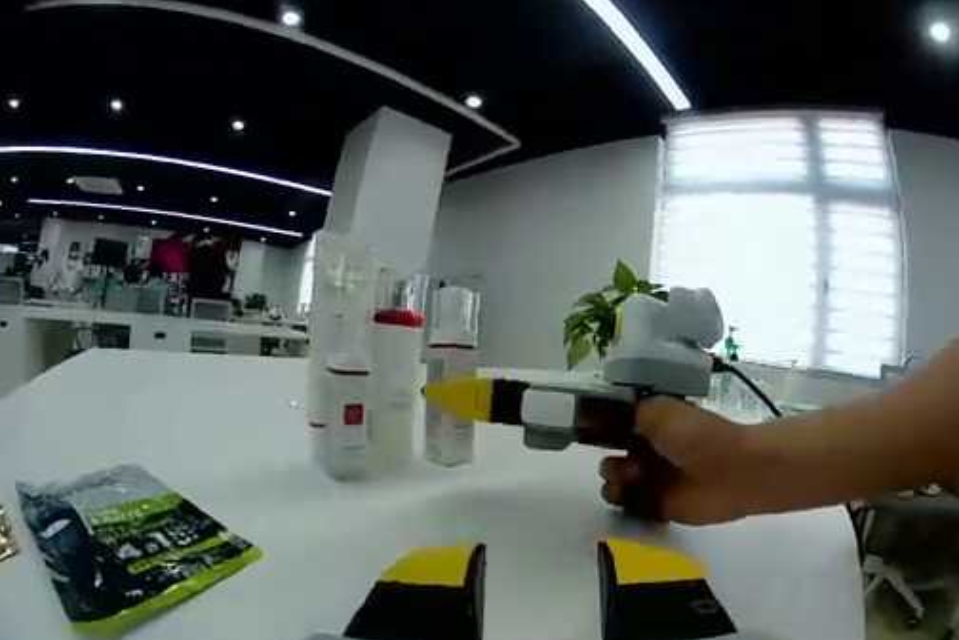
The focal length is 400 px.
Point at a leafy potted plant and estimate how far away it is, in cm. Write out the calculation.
Pixel: (590, 322)
Opposite edges: (565, 350), (642, 280)
Span in pixels = √((642 − 565)² + (350 − 280)²) = 104 px
Actual span ≈ 32.3 cm
Distance = focal length × actual span / span in pixels = 400 × 32.3 / 104 = 124.2 cm
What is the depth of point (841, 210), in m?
1.760
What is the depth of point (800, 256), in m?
1.939
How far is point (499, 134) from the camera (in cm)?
296.6
